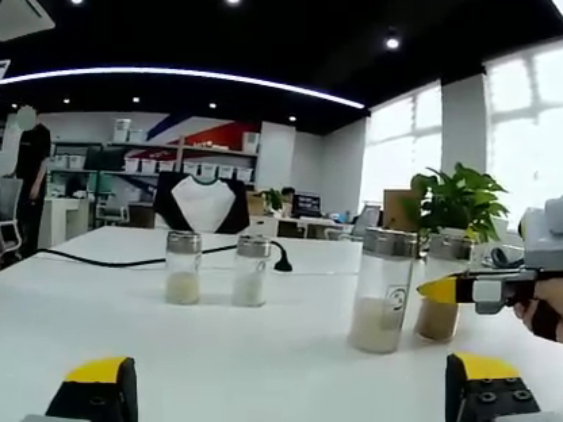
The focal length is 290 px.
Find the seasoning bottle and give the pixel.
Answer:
[443, 306]

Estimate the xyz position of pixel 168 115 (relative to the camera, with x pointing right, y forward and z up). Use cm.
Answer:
(-223.2, 509.0, 191.3)

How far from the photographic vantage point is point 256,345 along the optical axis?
0.25 m

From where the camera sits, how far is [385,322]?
240 millimetres

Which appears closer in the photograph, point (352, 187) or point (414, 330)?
point (414, 330)

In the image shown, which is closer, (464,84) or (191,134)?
(464,84)

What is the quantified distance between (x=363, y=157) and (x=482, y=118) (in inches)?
91.35

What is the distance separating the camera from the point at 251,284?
1.145 feet

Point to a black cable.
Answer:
(111,265)

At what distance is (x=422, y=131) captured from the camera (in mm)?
3160

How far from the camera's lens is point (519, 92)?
179.6 cm

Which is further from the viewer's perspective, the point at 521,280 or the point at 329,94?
the point at 329,94

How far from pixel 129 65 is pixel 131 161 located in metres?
2.04

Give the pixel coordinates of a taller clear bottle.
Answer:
(383, 290)

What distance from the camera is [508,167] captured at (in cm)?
196.7

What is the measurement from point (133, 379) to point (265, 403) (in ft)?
0.34

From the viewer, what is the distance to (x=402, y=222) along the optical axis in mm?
967

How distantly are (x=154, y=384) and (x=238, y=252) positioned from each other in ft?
0.69

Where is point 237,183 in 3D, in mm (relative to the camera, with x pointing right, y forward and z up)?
(-223, 1427, 142)

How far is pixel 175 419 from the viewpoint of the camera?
128 millimetres
